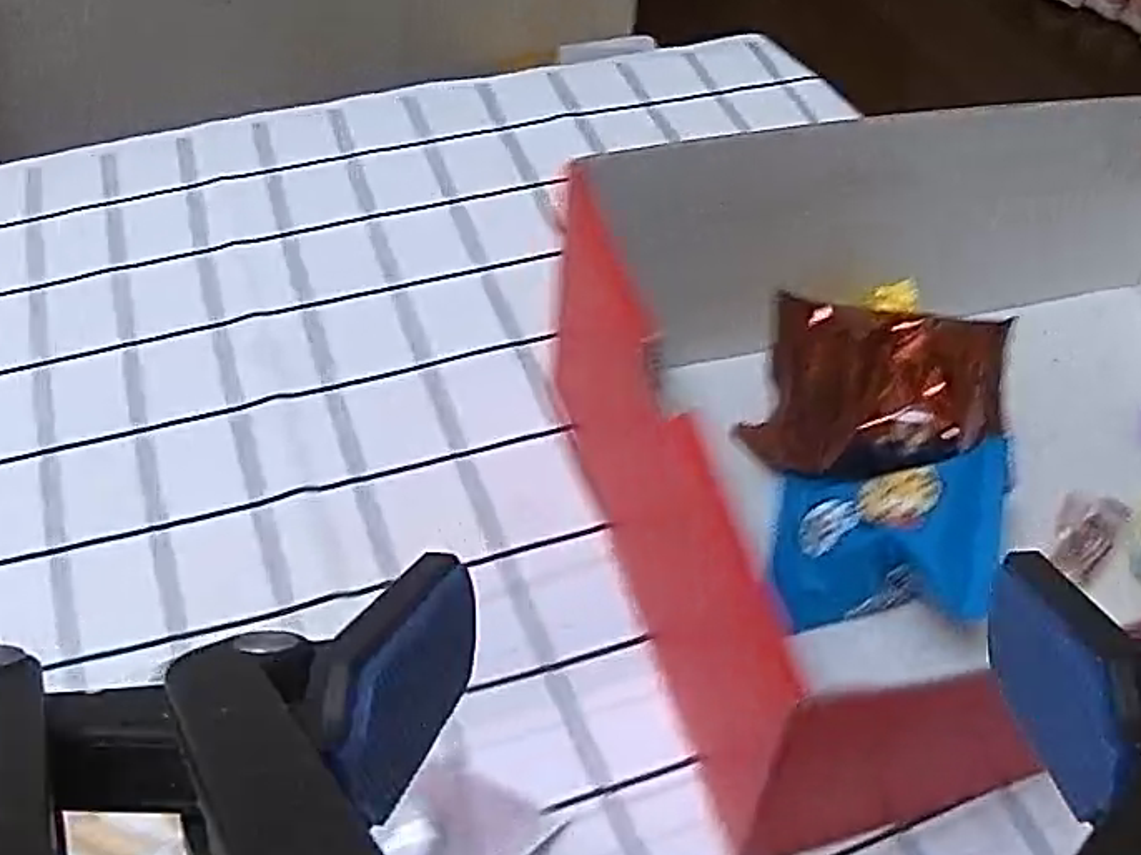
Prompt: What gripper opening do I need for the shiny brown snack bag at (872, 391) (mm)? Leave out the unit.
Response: 56

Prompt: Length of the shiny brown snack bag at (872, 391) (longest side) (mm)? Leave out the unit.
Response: 80

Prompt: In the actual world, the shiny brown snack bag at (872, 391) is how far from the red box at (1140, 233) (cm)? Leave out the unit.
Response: 19.1

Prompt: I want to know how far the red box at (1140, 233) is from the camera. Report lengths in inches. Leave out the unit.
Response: 21.4

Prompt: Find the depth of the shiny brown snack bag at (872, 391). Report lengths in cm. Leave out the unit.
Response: 42.3

